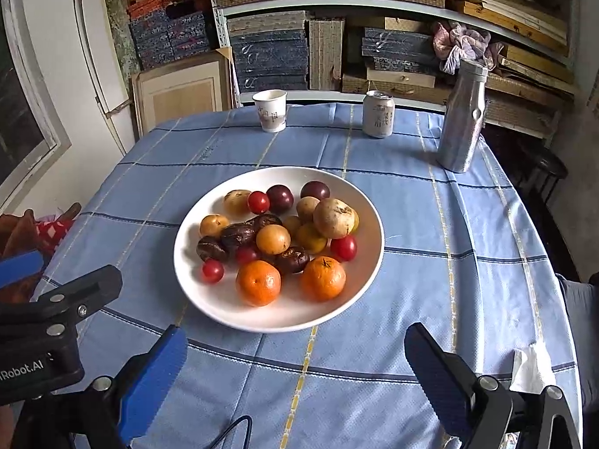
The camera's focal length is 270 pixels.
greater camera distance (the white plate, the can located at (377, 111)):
The can
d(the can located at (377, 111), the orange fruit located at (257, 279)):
410 mm
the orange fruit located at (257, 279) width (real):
46 mm
